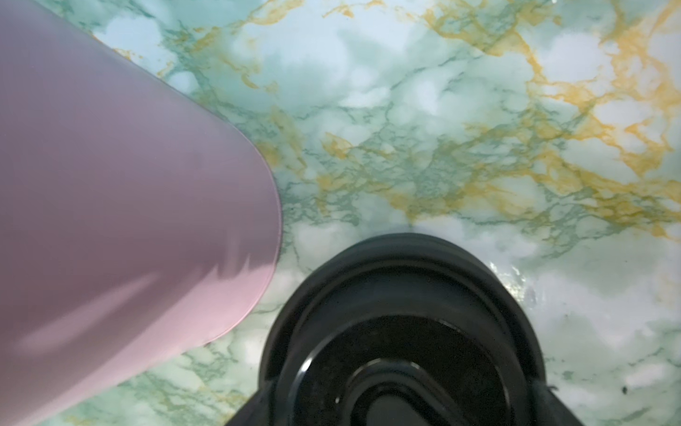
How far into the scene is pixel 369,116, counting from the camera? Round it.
~14 centimetres
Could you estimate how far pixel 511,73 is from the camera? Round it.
~13 centimetres
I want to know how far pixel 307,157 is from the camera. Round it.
~15 centimetres
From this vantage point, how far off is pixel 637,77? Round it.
~12 centimetres
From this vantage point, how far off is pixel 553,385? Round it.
~12 centimetres
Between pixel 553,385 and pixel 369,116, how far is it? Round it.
~14 centimetres
